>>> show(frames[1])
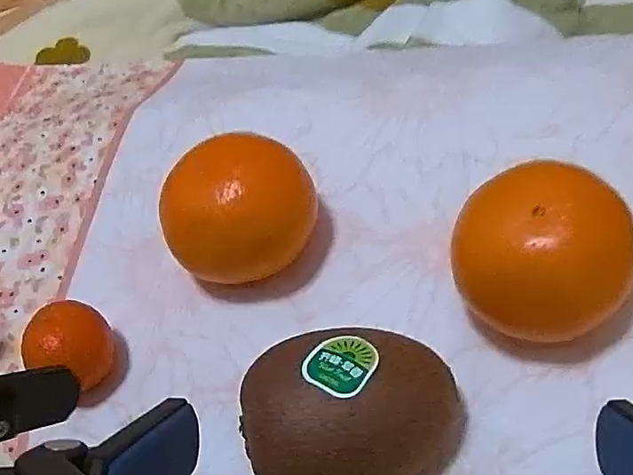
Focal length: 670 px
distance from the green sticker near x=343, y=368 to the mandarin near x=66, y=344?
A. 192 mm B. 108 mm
B

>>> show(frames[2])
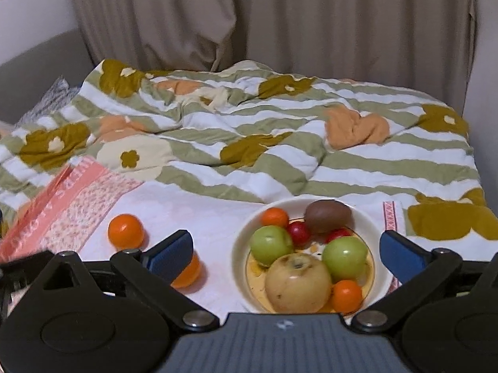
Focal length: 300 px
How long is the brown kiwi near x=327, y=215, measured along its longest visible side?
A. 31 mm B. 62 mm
B

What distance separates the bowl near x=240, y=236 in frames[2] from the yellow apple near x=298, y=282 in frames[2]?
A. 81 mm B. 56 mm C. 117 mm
C

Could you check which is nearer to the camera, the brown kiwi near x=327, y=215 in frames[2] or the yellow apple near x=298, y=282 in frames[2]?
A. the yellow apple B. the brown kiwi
A

